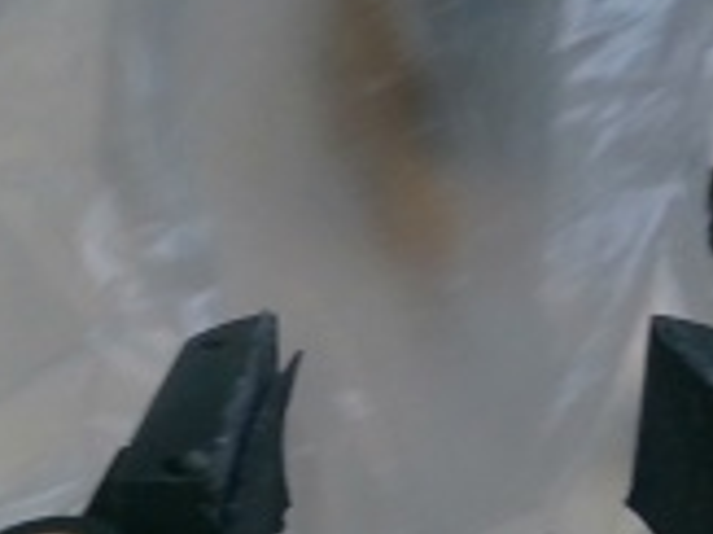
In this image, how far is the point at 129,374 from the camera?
21.3 centimetres

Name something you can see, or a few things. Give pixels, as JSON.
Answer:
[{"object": "bag", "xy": [505, 137]}]

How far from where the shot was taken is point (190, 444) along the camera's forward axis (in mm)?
76

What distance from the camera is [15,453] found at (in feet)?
0.69

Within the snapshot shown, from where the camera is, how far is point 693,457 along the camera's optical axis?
0.291ft

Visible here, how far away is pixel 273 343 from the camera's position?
3.95 inches

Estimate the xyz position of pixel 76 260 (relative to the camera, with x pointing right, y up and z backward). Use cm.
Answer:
(-6.5, 0.1, -22.1)

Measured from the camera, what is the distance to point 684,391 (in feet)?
0.30

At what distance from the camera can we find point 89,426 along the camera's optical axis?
21.0 centimetres

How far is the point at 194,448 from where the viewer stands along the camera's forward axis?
0.246 feet

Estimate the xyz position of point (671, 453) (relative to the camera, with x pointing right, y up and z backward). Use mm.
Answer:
(32, -19, -94)
